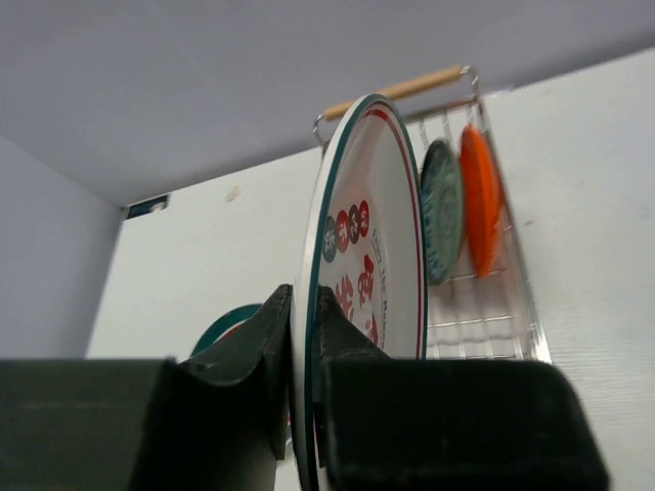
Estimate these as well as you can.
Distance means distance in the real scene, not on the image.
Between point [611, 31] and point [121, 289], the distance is 837 mm.
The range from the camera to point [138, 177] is 776 mm.
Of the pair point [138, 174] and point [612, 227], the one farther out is point [138, 174].
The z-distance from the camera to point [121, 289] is 719 mm.
